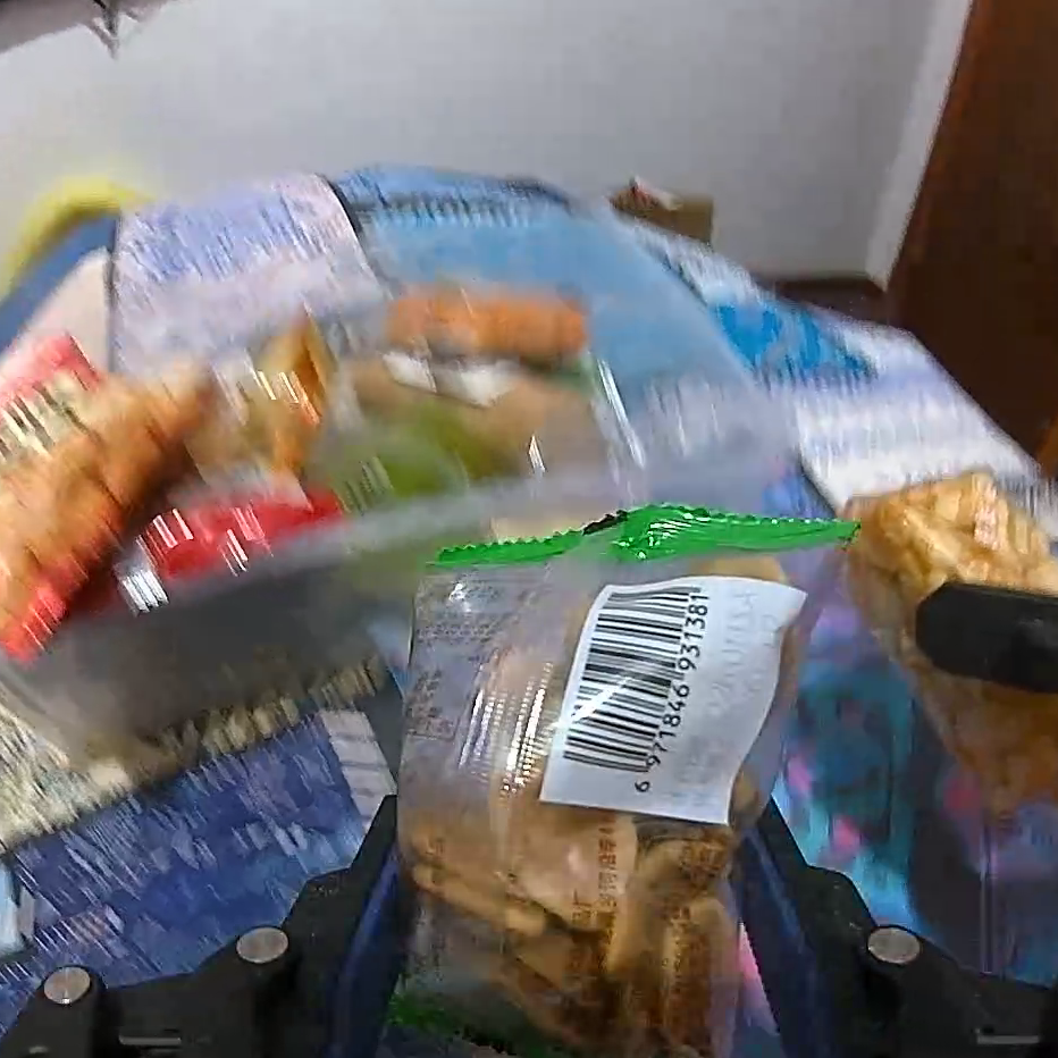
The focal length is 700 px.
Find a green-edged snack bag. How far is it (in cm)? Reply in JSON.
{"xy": [593, 763], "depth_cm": 8.6}
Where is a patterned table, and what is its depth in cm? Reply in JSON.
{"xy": [150, 876], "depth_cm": 16.6}
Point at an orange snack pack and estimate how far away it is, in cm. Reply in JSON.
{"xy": [956, 536], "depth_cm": 13.4}
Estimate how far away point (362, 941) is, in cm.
7.8
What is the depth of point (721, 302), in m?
0.394
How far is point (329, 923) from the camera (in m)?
0.079
